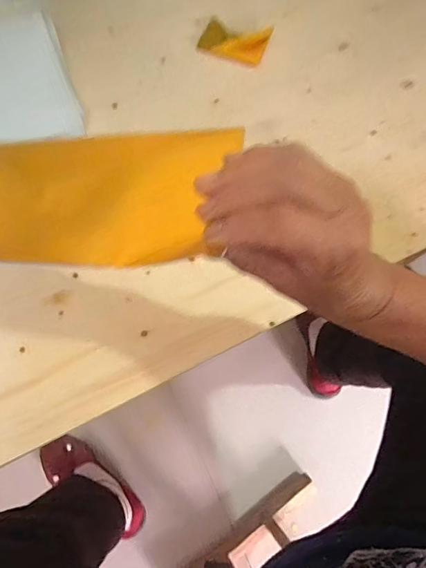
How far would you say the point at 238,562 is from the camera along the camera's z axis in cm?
70.7

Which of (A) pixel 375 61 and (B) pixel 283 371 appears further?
(B) pixel 283 371

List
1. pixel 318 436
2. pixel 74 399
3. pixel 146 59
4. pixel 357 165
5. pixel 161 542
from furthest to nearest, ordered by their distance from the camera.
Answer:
pixel 318 436
pixel 161 542
pixel 146 59
pixel 357 165
pixel 74 399

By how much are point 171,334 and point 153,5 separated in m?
0.534

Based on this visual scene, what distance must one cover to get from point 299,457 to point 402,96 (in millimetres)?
672

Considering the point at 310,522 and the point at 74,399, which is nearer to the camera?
the point at 74,399

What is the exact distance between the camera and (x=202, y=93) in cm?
57.5

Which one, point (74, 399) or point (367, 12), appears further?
point (367, 12)

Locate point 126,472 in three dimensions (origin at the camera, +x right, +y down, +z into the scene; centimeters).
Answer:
(-16.9, 36.9, 77.4)

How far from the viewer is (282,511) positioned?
0.732 metres

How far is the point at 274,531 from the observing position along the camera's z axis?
2.318 ft

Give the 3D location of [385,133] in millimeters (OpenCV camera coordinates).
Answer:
(244, -212, 560)

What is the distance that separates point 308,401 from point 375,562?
0.535 meters

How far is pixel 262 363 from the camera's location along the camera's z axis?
2.759ft

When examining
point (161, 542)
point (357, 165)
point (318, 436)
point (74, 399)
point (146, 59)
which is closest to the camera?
point (74, 399)

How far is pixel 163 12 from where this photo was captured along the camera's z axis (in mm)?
627

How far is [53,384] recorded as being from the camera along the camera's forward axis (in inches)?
16.82

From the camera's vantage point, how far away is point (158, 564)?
2.352 feet

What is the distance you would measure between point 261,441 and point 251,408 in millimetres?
67

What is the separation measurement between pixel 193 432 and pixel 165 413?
0.067 m

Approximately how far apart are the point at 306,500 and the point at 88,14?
93.5cm

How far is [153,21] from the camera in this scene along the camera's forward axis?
2.029ft

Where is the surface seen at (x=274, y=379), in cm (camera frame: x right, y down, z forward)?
(12.9, 20.2, 83.8)
